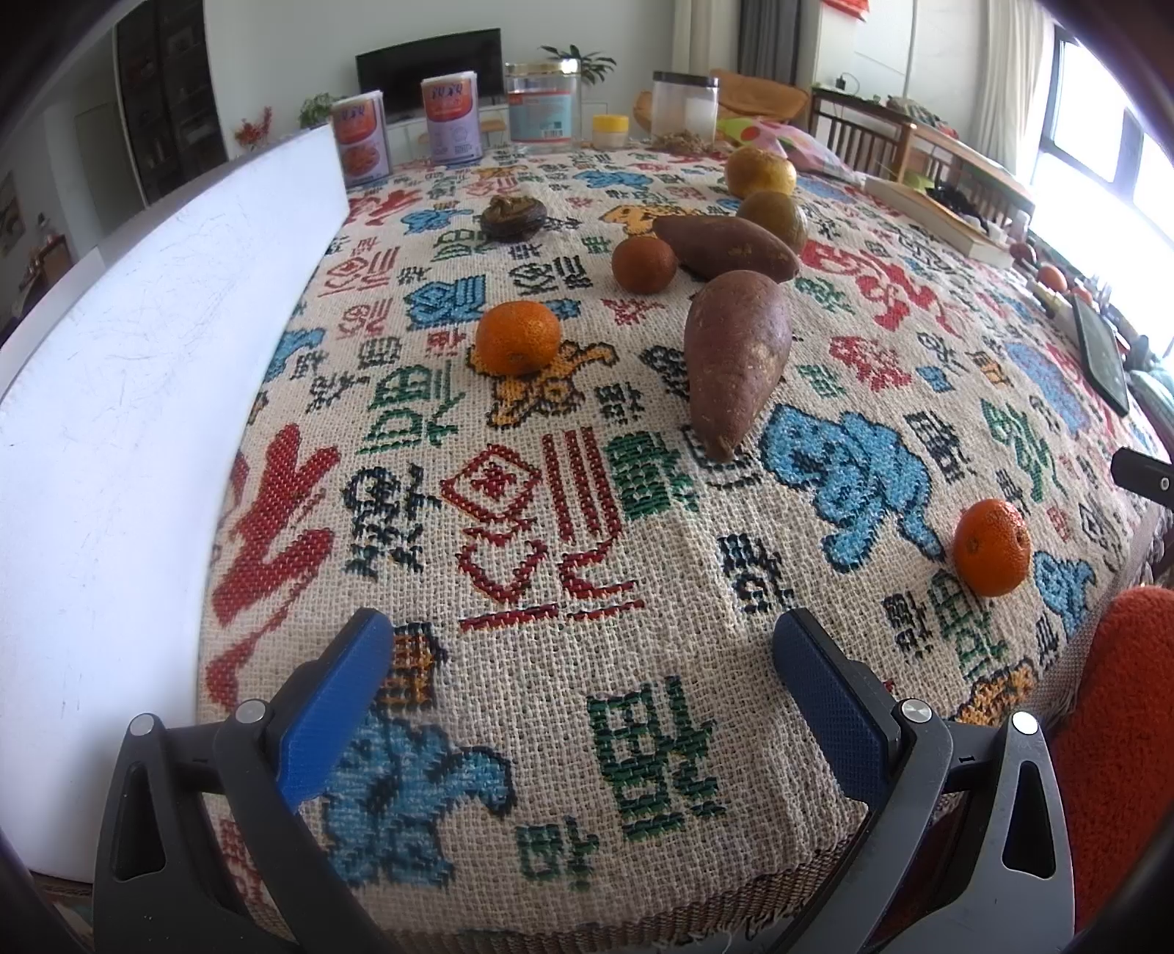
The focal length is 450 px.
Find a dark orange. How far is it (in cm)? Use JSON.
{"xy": [519, 339], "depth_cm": 15.9}
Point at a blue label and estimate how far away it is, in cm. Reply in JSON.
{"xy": [541, 105], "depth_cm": 38.5}
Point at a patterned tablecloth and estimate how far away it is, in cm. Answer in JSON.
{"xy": [661, 514], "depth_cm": 13.1}
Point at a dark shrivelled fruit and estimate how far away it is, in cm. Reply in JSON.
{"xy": [514, 215], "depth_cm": 24.1}
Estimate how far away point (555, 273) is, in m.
0.23
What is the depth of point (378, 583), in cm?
12.0
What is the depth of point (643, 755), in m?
0.09
